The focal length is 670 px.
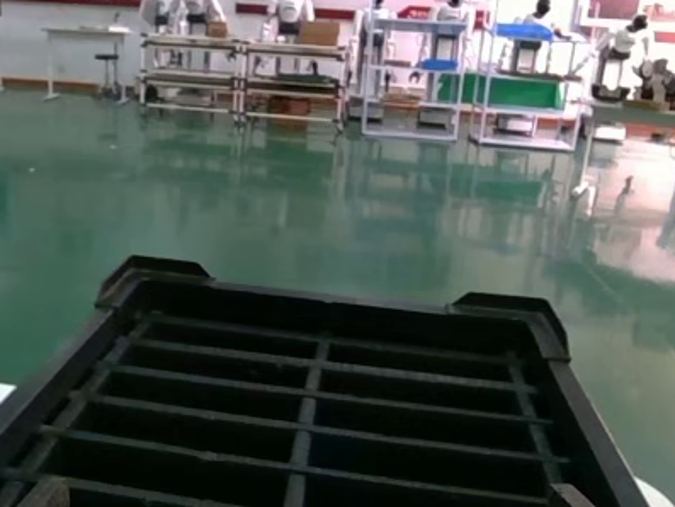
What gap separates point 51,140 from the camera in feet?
15.854

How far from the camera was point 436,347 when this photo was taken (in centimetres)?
52.4

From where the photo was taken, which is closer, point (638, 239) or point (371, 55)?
point (638, 239)

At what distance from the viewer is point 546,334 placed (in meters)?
0.491

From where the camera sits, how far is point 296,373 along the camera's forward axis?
0.477 metres

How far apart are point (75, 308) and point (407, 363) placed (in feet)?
7.147

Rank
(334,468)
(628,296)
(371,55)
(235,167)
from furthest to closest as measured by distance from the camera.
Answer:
1. (371,55)
2. (235,167)
3. (628,296)
4. (334,468)

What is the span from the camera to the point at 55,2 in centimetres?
624.5

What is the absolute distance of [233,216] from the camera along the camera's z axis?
354.6 cm

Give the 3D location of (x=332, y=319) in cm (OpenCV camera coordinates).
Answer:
(-0.5, 5.0, 52.4)

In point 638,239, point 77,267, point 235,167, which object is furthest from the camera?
point 235,167

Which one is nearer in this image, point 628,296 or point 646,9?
point 628,296

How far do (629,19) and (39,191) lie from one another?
553.3 cm

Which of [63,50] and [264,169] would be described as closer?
[264,169]

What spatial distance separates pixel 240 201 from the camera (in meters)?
3.832

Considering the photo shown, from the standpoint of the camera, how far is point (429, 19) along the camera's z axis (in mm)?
6394

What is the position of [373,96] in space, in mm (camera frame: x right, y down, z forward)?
(322, -1459, 6174)

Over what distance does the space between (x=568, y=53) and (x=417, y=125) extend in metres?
1.485

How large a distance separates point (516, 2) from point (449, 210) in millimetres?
3331

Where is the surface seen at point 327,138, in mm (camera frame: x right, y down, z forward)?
(-96, -996, 5761)

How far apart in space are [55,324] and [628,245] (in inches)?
119.28

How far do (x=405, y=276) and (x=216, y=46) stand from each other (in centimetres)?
383.1

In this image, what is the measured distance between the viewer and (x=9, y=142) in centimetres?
465.9
